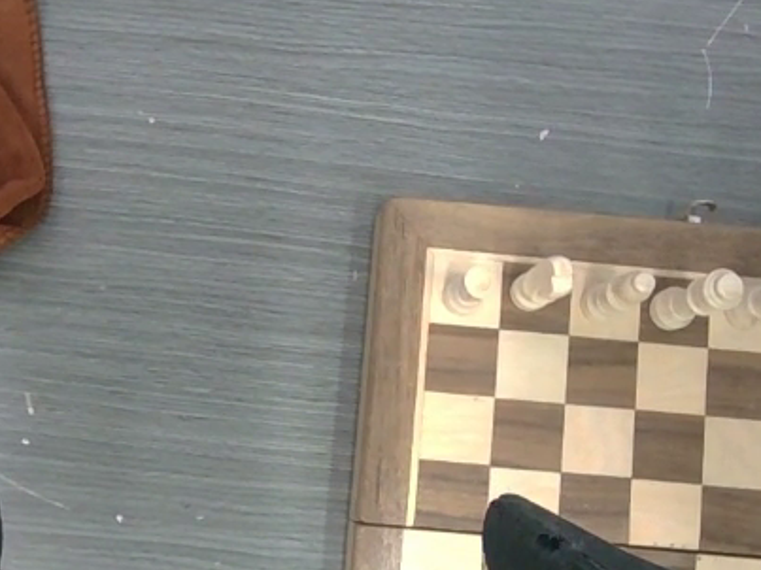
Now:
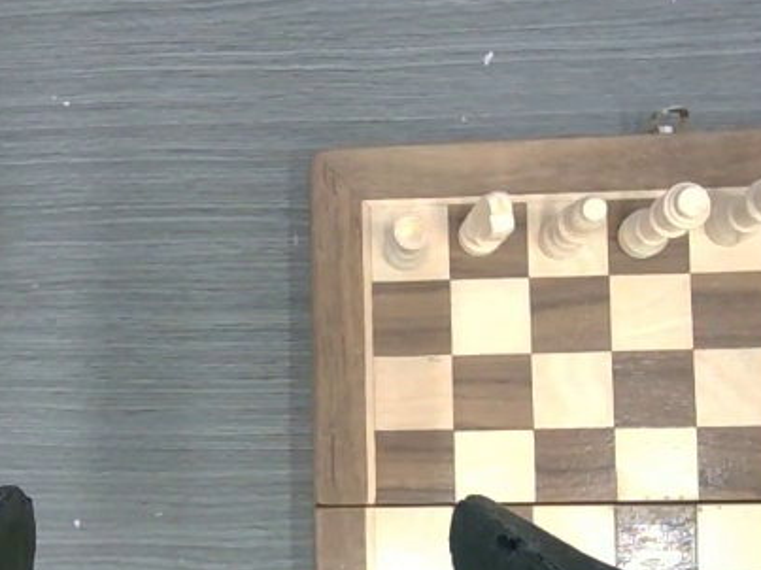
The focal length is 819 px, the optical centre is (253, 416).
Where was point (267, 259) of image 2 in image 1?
[326, 289]
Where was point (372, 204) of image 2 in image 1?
[436, 252]
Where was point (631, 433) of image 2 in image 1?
[645, 484]
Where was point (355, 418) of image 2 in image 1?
[402, 445]
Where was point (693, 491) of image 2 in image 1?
[695, 542]
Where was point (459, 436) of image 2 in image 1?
[494, 472]
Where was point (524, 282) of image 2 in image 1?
[564, 338]
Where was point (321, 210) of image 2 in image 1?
[389, 251]
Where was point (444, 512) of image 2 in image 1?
[475, 539]
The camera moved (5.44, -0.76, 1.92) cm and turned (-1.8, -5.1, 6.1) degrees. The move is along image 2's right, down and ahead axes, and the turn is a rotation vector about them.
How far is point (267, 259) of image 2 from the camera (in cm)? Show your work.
Match in image 1: (326, 289)
Lens distortion: small
Corrected for the turn = (326, 289) rotated by (1.8, 5.1, -6.1) degrees = (385, 250)
Disparity in x = 385 − 267 = 118 px
Pixels from centre = 385 − 253 = 132 px
Depth = (focal length × move right − pixels from centre × move ahead) / disparity = (819 × 5.44 − 132 × 1.92) / 118 = (4455.36 − 253.44) / 118 = 4201.92 / 118 = 35.6 cm
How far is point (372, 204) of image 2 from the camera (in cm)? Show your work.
Match in image 1: (436, 252)
Lens distortion: small
Corrected for the turn = (436, 252) rotated by (1.8, 5.1, -6.1) degrees = (495, 198)
Disparity in x = 495 − 372 = 123 px
Pixels from centre = 495 − 253 = 242 px
Depth = (focal length × move right − pixels from centre × move ahead) / disparity = (819 × 5.44 − 242 × 1.92) / 123 = (4455.36 − 464.64) / 123 = 3990.72 / 123 = 32.4 cm
